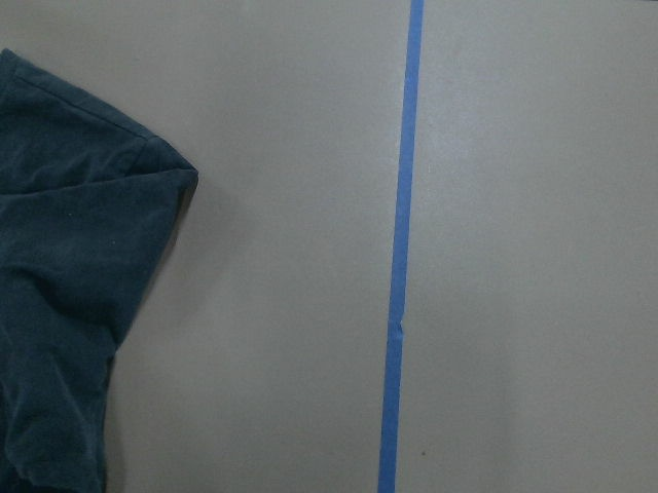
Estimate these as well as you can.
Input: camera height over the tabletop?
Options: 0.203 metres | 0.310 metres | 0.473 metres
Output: 0.310 metres
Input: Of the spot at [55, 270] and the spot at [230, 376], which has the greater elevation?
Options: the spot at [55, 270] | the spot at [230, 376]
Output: the spot at [55, 270]
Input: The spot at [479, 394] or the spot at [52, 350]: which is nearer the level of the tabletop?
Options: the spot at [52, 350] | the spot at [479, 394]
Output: the spot at [479, 394]
